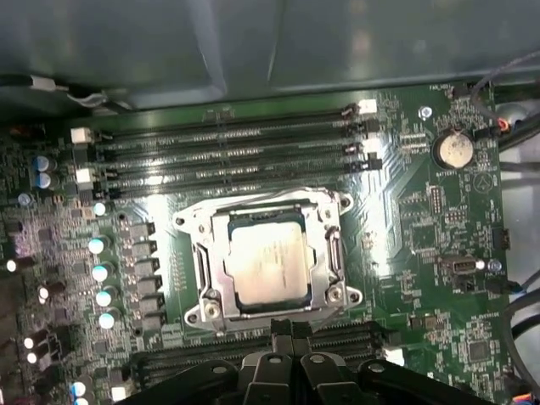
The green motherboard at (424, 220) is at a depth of 20 centimeters.
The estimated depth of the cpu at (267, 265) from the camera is 19 centimeters.
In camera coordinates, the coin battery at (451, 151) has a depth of 19 centimeters.
